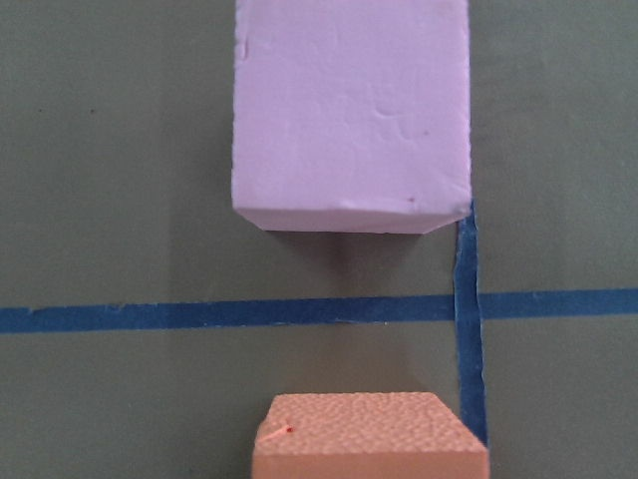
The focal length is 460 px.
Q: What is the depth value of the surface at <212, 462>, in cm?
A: 17.4 cm
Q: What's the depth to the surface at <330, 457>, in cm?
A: 11.7 cm
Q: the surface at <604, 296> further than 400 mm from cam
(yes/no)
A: no
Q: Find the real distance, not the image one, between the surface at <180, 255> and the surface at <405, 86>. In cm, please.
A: 10.6 cm
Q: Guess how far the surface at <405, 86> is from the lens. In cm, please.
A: 12.3 cm
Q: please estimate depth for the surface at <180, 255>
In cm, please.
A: 17.9 cm
